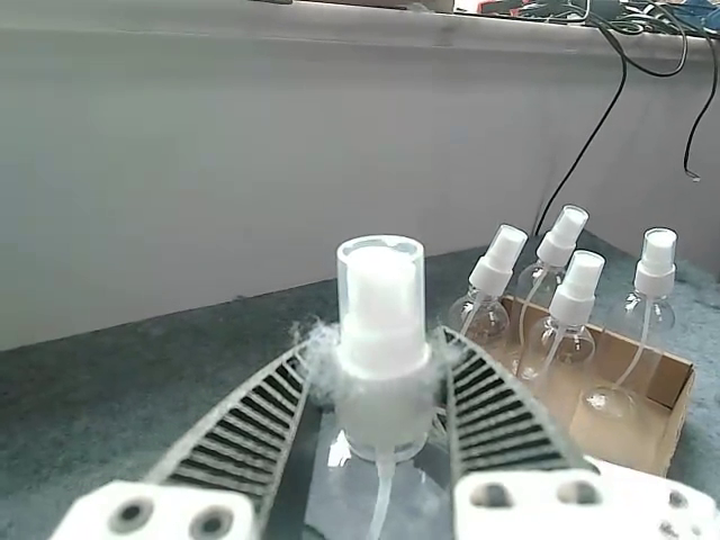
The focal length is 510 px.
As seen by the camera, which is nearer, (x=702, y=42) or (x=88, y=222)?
(x=88, y=222)

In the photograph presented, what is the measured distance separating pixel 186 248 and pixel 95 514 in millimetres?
409

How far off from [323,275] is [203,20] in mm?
274

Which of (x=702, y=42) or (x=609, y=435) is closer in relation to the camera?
(x=609, y=435)

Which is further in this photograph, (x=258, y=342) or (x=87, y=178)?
(x=258, y=342)

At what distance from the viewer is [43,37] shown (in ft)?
1.125

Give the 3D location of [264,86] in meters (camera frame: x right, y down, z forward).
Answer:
(-0.082, -0.158, 0.436)

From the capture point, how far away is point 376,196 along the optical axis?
548 millimetres

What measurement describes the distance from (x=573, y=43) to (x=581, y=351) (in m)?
0.412

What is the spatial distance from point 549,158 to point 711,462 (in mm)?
418

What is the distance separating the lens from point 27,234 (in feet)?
1.289

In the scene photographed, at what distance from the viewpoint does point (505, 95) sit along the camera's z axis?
1.893 ft

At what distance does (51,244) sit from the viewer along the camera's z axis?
0.405 m

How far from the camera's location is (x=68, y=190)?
394 mm

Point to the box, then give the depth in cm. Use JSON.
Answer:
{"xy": [641, 372], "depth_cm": 36.3}

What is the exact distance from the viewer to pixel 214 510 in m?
0.078

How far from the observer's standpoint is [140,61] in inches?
14.95

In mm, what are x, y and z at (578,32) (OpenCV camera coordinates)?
(241, -264, 564)
